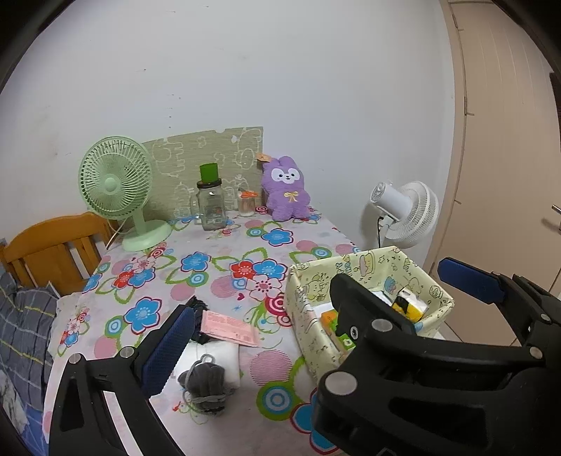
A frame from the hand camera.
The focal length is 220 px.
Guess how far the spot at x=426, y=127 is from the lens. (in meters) 0.777 meters.
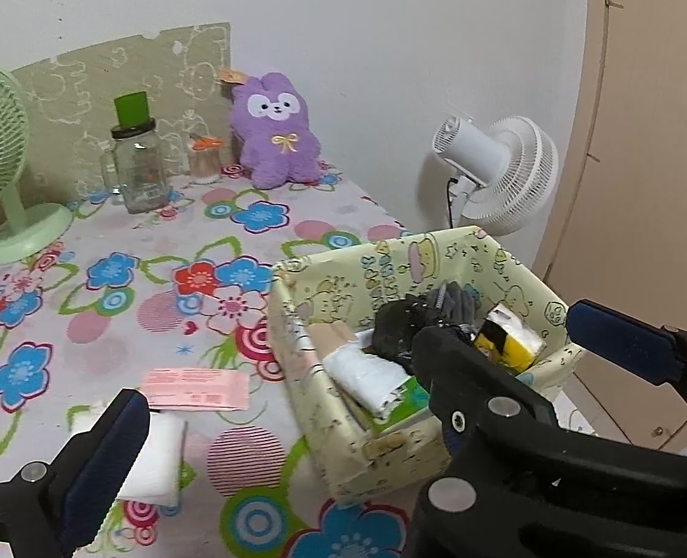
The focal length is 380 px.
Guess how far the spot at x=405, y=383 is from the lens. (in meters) 0.251 meters.
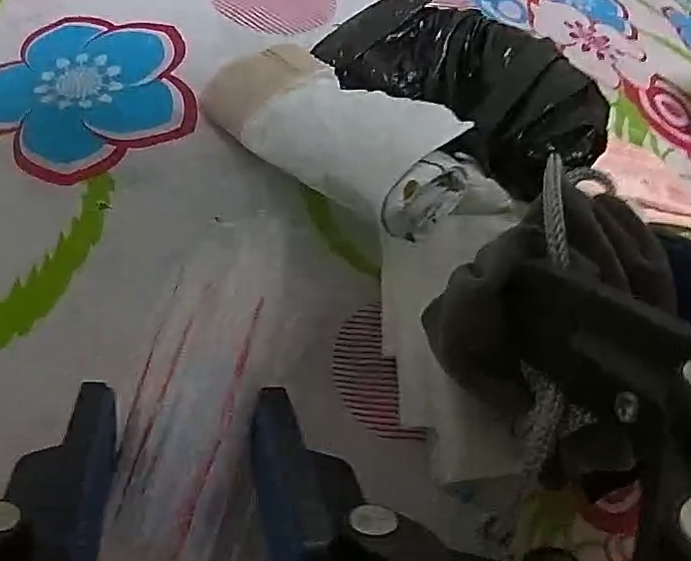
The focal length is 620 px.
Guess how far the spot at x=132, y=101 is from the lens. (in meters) 0.190 meters.
